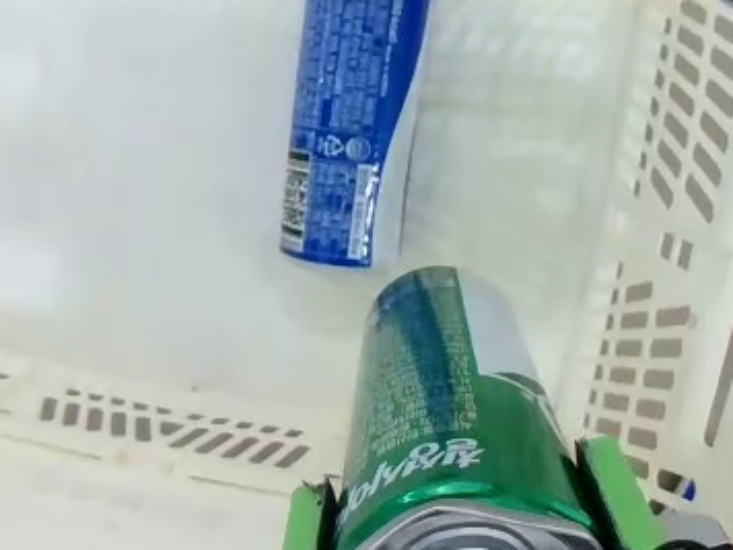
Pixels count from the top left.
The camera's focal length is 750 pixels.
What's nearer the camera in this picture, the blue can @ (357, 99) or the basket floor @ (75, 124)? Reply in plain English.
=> The blue can is closer.
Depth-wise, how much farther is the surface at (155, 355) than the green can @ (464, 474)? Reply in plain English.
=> 25.0 centimetres.
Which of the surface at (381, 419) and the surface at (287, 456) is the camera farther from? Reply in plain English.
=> The surface at (287, 456) sits farther back.
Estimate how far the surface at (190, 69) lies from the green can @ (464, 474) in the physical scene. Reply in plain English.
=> Looks like 27.1 centimetres.
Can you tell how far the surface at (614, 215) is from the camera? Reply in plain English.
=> Depth: 32.7 centimetres.
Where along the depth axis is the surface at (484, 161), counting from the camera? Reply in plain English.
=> About 33.4 centimetres from the camera.
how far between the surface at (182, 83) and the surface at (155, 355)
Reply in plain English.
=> roughly 13.2 centimetres
